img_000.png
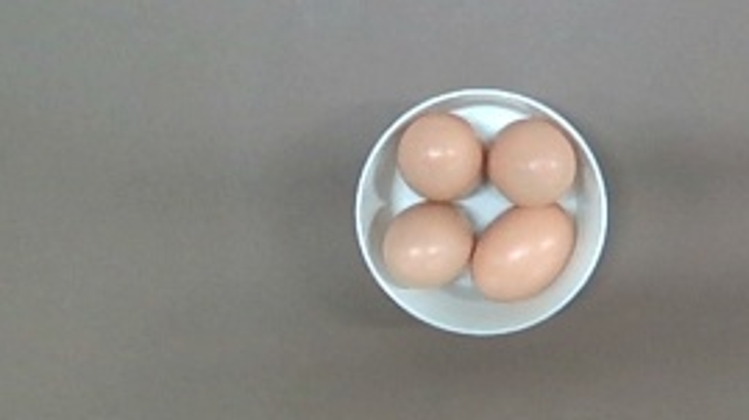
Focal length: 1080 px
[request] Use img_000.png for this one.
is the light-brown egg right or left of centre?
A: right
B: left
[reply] A
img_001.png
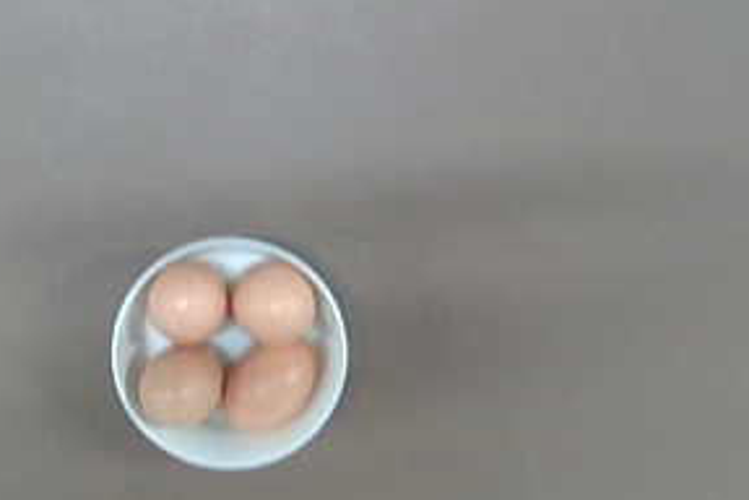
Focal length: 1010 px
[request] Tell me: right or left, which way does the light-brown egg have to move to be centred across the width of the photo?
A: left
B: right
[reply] B
